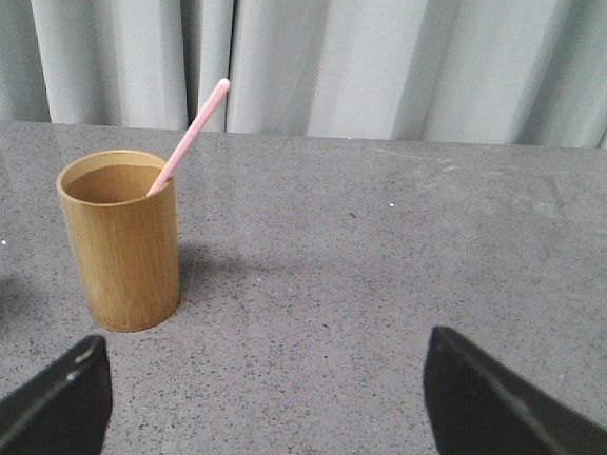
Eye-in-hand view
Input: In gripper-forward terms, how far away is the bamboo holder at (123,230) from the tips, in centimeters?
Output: 24.1
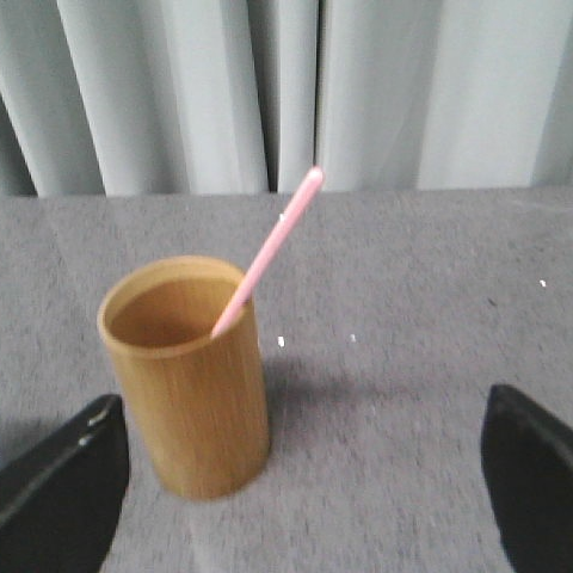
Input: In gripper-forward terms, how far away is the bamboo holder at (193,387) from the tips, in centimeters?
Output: 16.2
